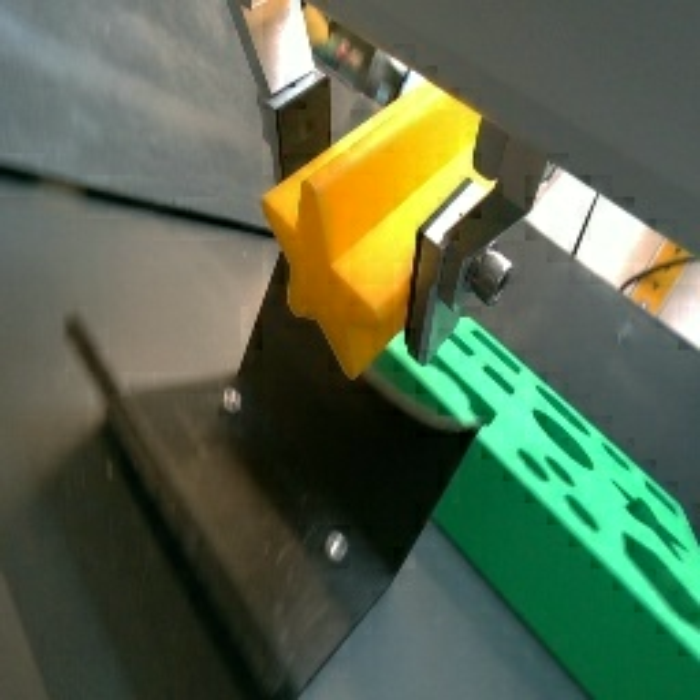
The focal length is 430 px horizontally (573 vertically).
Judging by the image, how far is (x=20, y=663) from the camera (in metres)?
0.112

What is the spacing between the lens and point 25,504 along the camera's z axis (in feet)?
0.457

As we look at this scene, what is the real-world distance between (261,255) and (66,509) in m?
0.288

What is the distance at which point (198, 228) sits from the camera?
37.7cm

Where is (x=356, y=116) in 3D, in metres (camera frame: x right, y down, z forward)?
(0.023, -0.271, 0.658)

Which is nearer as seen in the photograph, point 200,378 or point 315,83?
point 315,83

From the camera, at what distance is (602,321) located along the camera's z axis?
20.64 inches

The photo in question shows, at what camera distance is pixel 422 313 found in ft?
0.371

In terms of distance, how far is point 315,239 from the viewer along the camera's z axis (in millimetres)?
118

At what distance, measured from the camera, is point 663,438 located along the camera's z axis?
1.590 ft

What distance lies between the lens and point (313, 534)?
18.8 cm

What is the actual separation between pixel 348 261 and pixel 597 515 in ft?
0.725

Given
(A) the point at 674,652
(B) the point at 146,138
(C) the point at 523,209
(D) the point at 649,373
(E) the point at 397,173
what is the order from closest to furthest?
(C) the point at 523,209
(E) the point at 397,173
(A) the point at 674,652
(B) the point at 146,138
(D) the point at 649,373

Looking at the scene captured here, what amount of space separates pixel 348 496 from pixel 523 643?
0.113 m

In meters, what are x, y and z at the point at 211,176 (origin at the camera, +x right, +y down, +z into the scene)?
(-0.123, -0.123, 0.402)

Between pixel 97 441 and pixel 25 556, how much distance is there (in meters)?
0.046

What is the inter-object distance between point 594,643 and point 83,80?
1.395 ft

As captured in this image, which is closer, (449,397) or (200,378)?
(200,378)

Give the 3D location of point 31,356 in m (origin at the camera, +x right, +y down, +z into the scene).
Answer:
(-0.134, 0.002, 0.182)

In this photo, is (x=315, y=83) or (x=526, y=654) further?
(x=526, y=654)

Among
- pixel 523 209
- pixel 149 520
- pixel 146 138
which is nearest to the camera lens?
pixel 523 209

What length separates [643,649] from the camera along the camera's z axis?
207 mm

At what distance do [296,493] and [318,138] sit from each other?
0.393 ft
